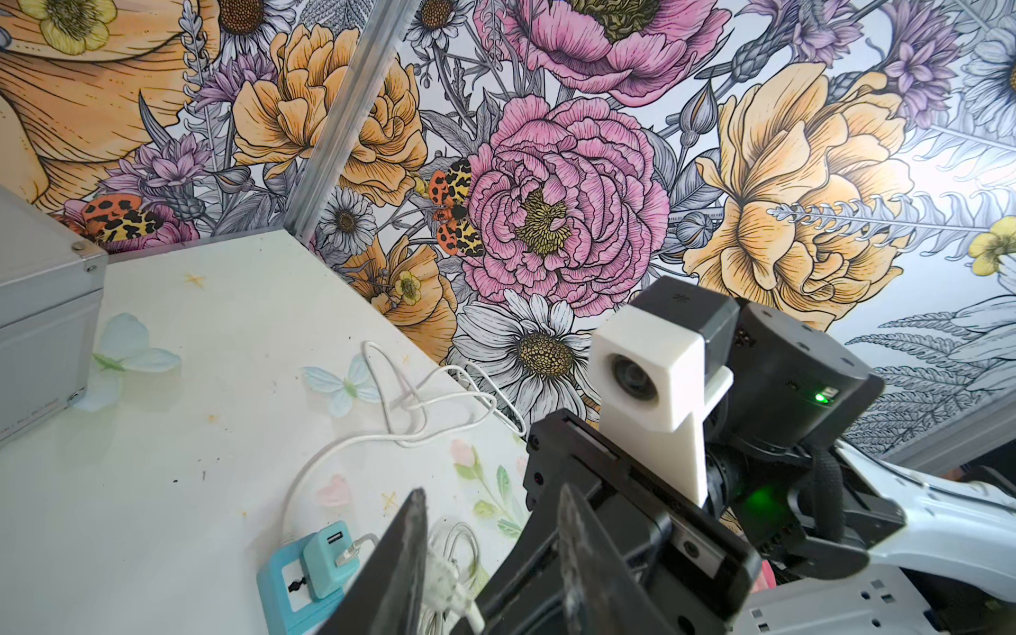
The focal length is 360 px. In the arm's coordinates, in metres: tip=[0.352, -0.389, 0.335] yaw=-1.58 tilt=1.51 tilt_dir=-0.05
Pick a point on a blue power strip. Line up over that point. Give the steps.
Blue power strip: at (292, 583)
Where the gripper would land: below the picture
Offset right in the picture ≈ 0.013 m
Offset up in the picture ≈ 0.087 m
Picture right, in the arm's axes = (cos(yaw), sin(yaw)) = (cos(-1.58), sin(-1.58)) = (-0.009, -1.000)
Picture up, in the arm's axes = (-sin(yaw), cos(yaw)) = (1.000, -0.009)
Move = offset right · picture right + offset up · picture up = 0.013 · (-0.009, -1.000) + 0.087 · (1.000, -0.009) = (0.087, -0.014) m
Goal = tip + move = (0.352, -0.389) + (0.087, -0.014) = (0.439, -0.403) m
Length of the move = √(0.087² + (-0.014)²) = 0.088 m
Already lined up (within 0.02 m)? 0.088 ≥ 0.02, so no
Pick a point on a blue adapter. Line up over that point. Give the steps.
Blue adapter: at (330, 554)
Where the gripper would land: below the picture
Offset right in the picture ≈ 0.024 m
Offset up in the picture ≈ 0.095 m
Picture right, in the arm's axes = (cos(yaw), sin(yaw)) = (cos(-1.58), sin(-1.58)) = (-0.009, -1.000)
Picture up, in the arm's axes = (-sin(yaw), cos(yaw)) = (1.000, -0.009)
Move = offset right · picture right + offset up · picture up = 0.024 · (-0.009, -1.000) + 0.095 · (1.000, -0.009) = (0.095, -0.025) m
Goal = tip + move = (0.352, -0.389) + (0.095, -0.025) = (0.447, -0.414) m
Length of the move = √(0.095² + (-0.025)²) = 0.098 m
Already lined up (within 0.02 m)? 0.098 ≥ 0.02, so no
